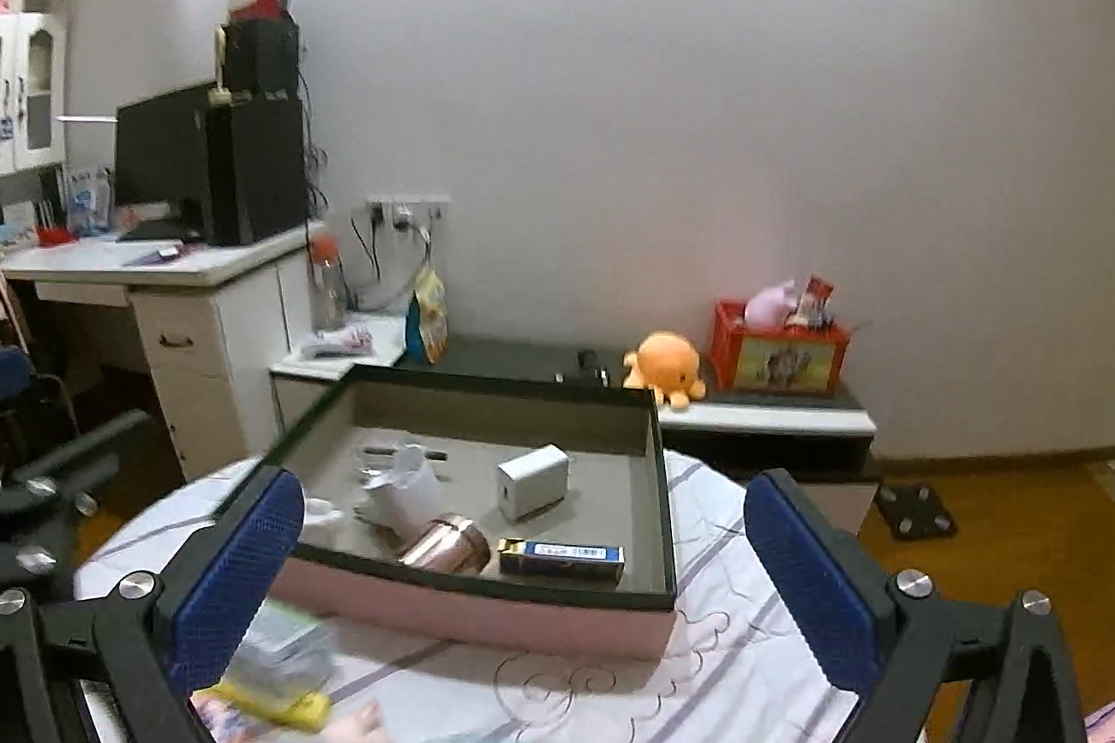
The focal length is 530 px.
To land on the pink cover at (452, 615), should the white charger move up or down on screen? Answer: down
Does the white charger measure less than 4 in in width? Answer: yep
